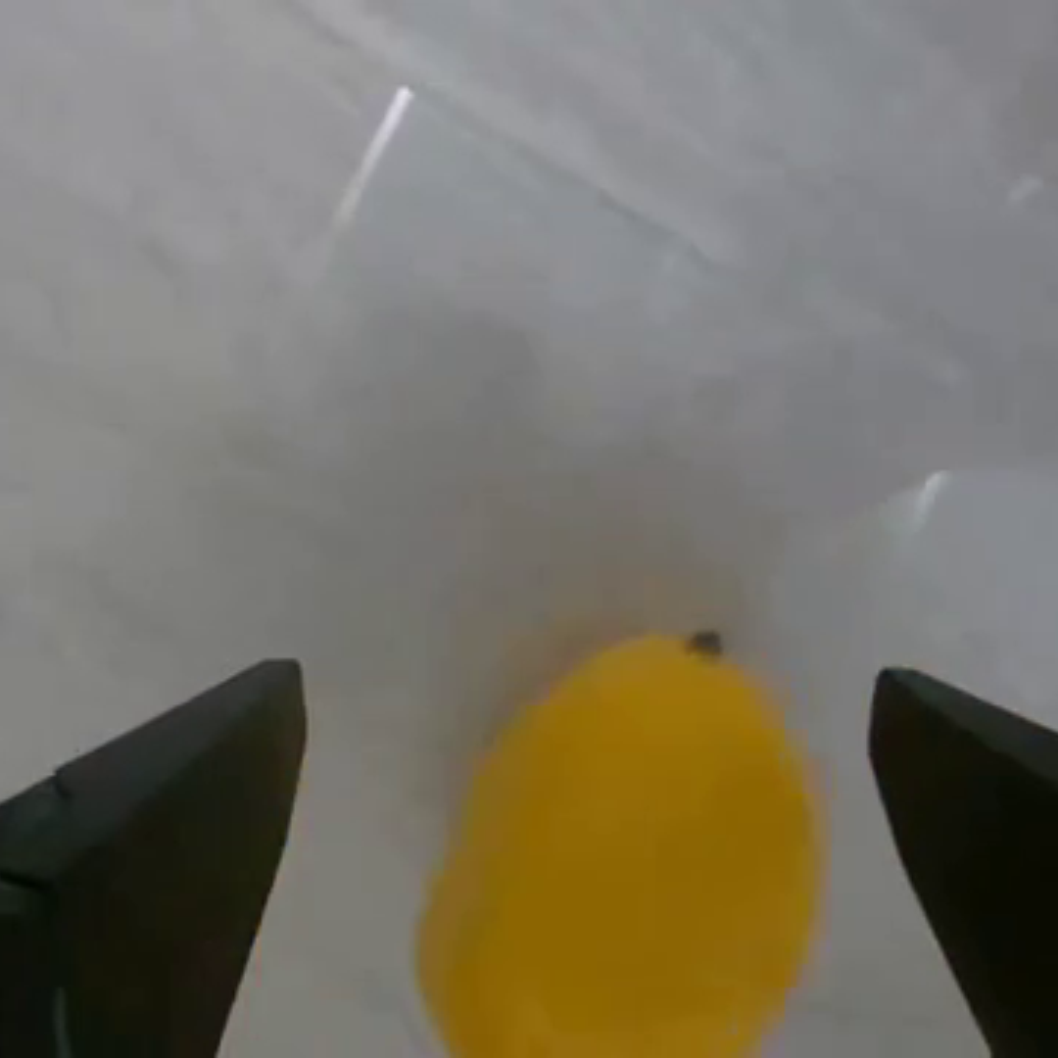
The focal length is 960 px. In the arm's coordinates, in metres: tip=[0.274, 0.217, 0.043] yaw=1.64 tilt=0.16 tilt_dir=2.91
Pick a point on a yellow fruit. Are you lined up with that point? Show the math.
Yellow fruit: pixel (615, 927)
Where the gripper would land: (560, 588)
Offset right in the picture ≈ 0.003 m
Offset up in the picture ≈ -0.032 m
Picture right, in the arm's axes = (cos(yaw), sin(yaw)) = (cos(1.64), sin(1.64)) = (-0.069, 0.998)
Picture up, in the arm's axes = (-sin(yaw), cos(yaw)) = (-0.998, -0.069)
Move = offset right × picture right + offset up × picture up = 0.003 × (-0.069, 0.998) + (-0.032) × (-0.998, -0.069) = (0.032, 0.005) m
Target = tip + move = (0.274, 0.217) + (0.032, 0.005) = (0.306, 0.222) m
Length of the move = √(0.032² + 0.005²) = 0.032 m
Lined up (within 0.02 m)? 0.032 ≥ 0.02, so no
